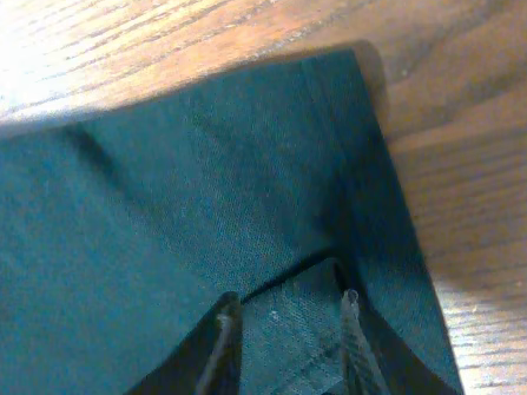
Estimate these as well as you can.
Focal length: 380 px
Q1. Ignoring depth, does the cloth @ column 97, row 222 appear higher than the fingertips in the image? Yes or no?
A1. Yes.

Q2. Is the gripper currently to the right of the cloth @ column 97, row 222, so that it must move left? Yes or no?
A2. yes

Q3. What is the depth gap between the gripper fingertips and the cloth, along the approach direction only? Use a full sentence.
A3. To be level with the cloth, the gripper must still advance 8.1 cm.

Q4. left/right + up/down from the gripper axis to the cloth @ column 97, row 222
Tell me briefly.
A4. Shift 9.0 cm to the left and 2.0 cm down.

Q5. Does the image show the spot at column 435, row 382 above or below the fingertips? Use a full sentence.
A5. In the image, the spot at column 435, row 382 is below the fingertips.

